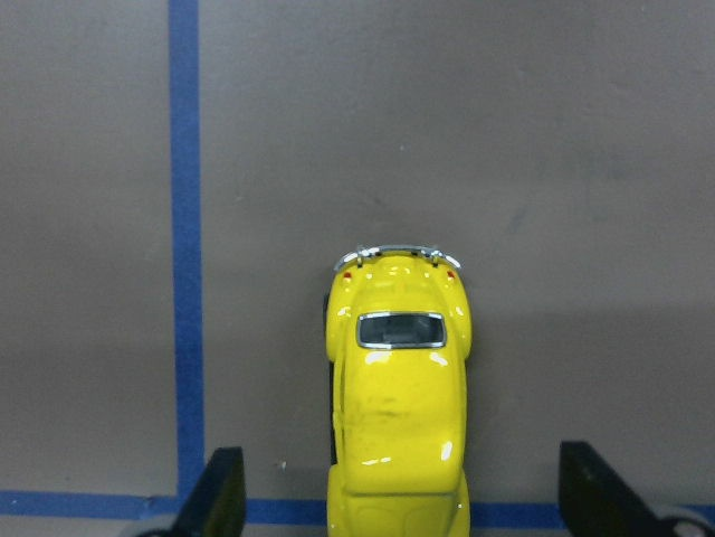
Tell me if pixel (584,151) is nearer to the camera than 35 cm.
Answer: Yep.
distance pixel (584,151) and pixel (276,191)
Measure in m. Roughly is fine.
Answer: 0.11 m.
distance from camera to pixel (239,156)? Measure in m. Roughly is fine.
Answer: 0.18 m.
